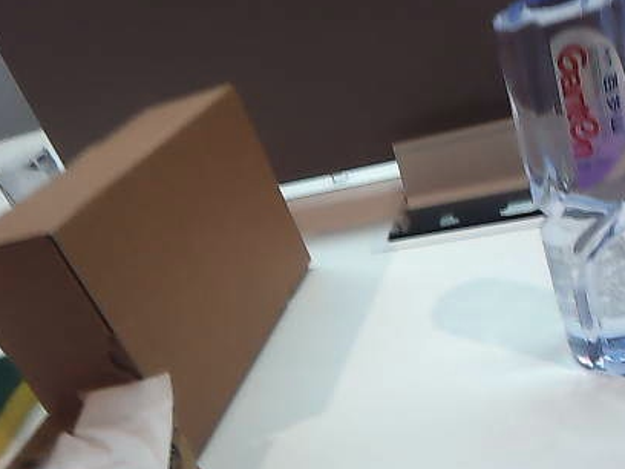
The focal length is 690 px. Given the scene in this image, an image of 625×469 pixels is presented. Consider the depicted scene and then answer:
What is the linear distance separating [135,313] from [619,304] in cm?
27.8

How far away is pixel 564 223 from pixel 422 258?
0.23m

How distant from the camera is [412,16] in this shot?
63.4 cm

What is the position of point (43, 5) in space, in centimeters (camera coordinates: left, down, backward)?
(27.7, -23.7, -75.1)

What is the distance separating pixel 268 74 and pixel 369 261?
0.762 feet

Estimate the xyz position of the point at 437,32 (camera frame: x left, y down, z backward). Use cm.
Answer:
(-11.5, -18.6, -63.6)

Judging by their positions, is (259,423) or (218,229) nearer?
(259,423)

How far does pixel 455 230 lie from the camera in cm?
60.2

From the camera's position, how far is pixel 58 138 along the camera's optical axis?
2.771 feet

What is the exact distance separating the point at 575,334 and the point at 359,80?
0.38 metres

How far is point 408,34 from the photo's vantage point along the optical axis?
2.117 feet

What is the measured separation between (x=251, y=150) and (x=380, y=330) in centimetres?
18.3

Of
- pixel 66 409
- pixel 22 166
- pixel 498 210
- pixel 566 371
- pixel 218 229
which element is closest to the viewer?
pixel 566 371

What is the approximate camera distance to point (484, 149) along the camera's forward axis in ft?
2.13

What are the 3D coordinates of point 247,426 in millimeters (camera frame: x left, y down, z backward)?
(43, 129, -470)

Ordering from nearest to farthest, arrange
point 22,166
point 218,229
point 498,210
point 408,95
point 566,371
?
point 566,371, point 218,229, point 498,210, point 408,95, point 22,166

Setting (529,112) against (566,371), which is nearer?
(529,112)

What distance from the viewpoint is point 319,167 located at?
0.76 metres

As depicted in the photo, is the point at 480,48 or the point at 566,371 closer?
the point at 566,371

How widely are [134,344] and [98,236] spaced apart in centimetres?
6.6

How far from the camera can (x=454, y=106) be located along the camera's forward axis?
670 millimetres

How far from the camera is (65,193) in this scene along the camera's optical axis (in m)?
0.45

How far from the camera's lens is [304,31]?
67.6cm
